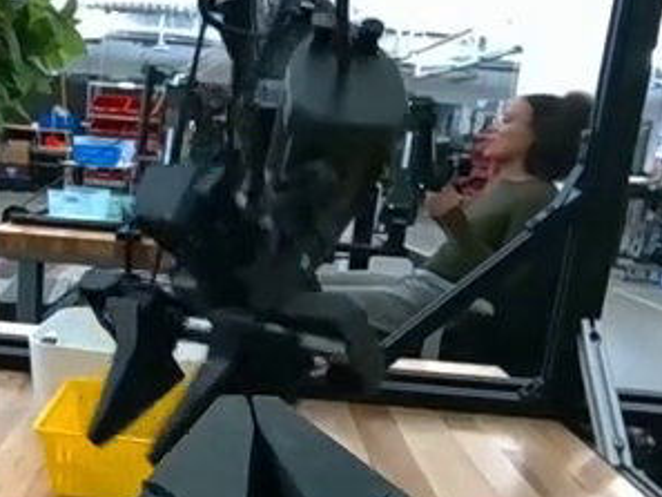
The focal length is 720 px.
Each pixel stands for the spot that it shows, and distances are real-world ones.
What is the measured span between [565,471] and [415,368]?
0.222 m

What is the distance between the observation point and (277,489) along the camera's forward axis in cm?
8.1

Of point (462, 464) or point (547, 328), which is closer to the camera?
point (462, 464)

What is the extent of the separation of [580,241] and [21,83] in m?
0.557

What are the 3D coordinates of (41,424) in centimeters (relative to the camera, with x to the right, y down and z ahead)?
(-20.2, 12.3, 47.2)

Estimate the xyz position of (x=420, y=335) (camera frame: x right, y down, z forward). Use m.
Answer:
(0.089, 0.092, 0.777)

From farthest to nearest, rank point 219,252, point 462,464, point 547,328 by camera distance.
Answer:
1. point 547,328
2. point 462,464
3. point 219,252

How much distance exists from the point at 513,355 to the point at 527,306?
2.79 inches

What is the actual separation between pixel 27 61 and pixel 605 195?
56.2 cm

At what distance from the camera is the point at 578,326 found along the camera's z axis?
794 mm

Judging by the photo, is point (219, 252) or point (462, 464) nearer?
point (219, 252)

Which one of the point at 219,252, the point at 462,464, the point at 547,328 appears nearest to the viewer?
the point at 219,252

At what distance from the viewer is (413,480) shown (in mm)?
614

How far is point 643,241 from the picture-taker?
528.8 cm

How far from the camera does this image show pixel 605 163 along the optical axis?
2.527 ft

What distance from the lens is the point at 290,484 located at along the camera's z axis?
0.077m

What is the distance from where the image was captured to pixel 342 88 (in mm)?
357

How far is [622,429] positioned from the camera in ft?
2.410

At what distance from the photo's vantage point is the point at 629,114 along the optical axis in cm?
76.4

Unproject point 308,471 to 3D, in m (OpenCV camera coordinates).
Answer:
(-0.002, 0.024, 0.078)

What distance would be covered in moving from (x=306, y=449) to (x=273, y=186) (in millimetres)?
283
